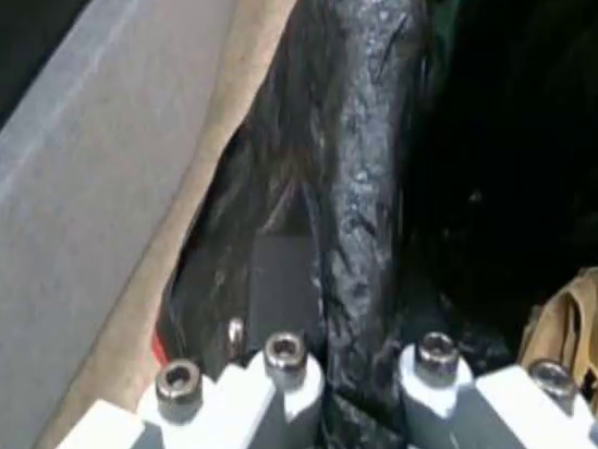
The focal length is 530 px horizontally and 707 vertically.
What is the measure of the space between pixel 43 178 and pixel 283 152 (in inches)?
12.92

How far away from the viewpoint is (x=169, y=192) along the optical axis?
57.2cm

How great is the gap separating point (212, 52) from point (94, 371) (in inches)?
12.82

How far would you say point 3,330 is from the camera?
15.13 inches

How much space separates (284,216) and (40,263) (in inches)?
13.79

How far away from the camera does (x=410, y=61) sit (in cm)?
11.0

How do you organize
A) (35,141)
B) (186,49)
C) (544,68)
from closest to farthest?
(544,68), (35,141), (186,49)

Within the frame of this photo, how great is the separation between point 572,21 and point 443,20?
89 mm

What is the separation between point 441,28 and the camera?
0.393 ft

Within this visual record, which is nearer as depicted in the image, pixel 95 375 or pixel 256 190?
pixel 256 190

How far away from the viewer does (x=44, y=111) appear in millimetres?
401

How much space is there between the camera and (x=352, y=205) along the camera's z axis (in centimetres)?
10.2

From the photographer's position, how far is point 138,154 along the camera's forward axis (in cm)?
51.1

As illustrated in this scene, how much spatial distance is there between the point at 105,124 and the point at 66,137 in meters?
0.047

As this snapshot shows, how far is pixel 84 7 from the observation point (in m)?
0.463

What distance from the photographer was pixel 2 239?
14.58 inches

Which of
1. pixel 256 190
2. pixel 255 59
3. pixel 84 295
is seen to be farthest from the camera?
pixel 255 59

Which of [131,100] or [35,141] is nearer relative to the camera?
[35,141]

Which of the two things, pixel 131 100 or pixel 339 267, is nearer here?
pixel 339 267

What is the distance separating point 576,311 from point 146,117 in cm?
40.8

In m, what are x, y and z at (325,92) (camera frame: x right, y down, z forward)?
(0.005, -0.022, 0.116)

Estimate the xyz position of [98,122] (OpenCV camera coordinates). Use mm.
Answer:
(-173, -66, 448)

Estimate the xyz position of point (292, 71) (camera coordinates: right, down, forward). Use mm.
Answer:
(-2, -29, 135)
